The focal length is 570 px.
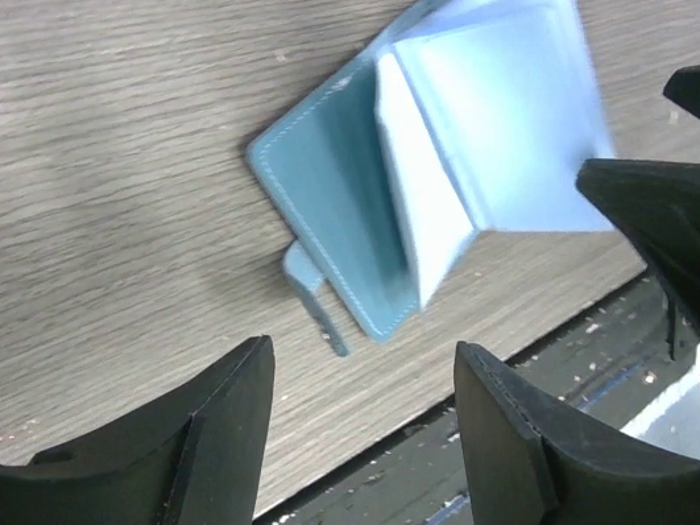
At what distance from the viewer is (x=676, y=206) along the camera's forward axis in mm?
178

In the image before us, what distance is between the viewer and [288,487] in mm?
243

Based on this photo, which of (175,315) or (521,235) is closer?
(175,315)

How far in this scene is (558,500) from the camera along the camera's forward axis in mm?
66

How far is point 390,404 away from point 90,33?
7.56 inches

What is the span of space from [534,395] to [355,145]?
0.145m

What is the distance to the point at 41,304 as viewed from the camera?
174mm

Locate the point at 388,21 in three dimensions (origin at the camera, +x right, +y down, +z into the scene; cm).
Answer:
(1.5, -9.4, 22.4)

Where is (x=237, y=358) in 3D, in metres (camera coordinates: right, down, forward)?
(-0.025, 0.021, 0.126)

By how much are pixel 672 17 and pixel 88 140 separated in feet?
1.104

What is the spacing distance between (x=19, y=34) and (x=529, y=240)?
241mm

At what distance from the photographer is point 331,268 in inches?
8.87

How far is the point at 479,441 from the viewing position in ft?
0.366

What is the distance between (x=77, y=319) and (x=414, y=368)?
152mm

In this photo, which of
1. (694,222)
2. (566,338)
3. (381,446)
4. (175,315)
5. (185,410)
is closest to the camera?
(185,410)

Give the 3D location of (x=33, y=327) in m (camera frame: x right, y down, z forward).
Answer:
(-0.095, 0.020, 0.174)

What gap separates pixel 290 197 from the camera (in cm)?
21.2

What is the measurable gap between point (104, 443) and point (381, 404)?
0.645 feet

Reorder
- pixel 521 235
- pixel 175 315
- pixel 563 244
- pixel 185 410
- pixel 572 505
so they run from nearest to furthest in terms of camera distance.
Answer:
1. pixel 572 505
2. pixel 185 410
3. pixel 175 315
4. pixel 521 235
5. pixel 563 244

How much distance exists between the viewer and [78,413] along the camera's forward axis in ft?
0.614

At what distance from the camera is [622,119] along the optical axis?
0.330 m

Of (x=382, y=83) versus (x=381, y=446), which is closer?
(x=382, y=83)

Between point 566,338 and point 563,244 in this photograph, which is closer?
point 563,244
